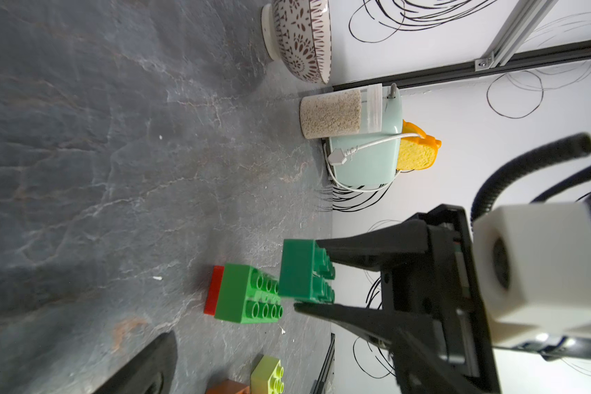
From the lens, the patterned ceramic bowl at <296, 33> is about 21.1 cm away.
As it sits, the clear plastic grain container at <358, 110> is 11.2 cm tall.
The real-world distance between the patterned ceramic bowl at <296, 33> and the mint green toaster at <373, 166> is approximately 40.0 cm.
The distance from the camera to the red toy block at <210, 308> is 16.2 cm.
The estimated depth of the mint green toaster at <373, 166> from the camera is 55.1 cm.
